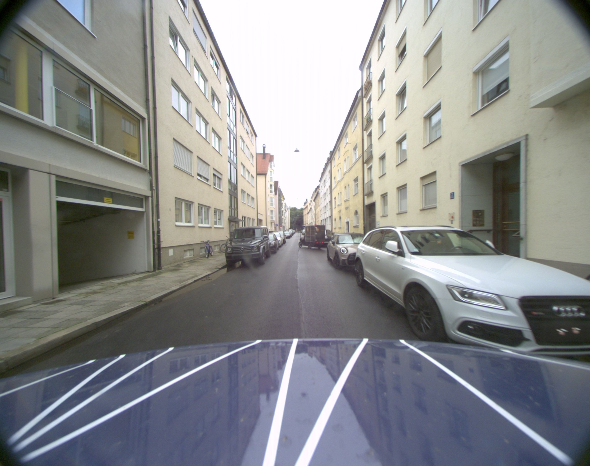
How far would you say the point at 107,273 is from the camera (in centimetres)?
791

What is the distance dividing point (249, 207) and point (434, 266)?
22.7 metres

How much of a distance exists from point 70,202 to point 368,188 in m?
17.1

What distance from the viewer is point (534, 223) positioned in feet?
16.8

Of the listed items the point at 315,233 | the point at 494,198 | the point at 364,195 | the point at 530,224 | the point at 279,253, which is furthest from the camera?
the point at 364,195

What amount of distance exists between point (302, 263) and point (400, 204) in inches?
268

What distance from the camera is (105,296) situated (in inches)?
220

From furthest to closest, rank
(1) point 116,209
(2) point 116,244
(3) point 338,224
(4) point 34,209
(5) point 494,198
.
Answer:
(3) point 338,224 > (2) point 116,244 > (5) point 494,198 > (1) point 116,209 > (4) point 34,209

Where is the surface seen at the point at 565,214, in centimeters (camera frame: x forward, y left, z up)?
(451, -586, 45)

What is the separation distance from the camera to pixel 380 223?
14.8 m

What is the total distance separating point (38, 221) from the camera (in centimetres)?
452

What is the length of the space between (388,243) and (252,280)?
4883mm

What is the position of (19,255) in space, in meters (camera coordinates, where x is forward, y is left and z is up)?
(4.34, 5.80, -0.42)

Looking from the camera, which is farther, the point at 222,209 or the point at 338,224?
the point at 338,224

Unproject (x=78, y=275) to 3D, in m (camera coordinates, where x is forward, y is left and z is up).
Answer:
(7.92, 8.33, -1.53)

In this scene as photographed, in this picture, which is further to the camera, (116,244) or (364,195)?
(364,195)

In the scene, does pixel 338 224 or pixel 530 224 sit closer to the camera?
pixel 530 224

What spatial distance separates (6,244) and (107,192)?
93.2 inches

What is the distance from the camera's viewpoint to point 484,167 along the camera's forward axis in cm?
710

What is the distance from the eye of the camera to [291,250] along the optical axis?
56.2ft

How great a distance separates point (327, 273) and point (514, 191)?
6469 millimetres

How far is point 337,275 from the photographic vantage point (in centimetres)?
766

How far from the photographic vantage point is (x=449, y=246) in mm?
4373
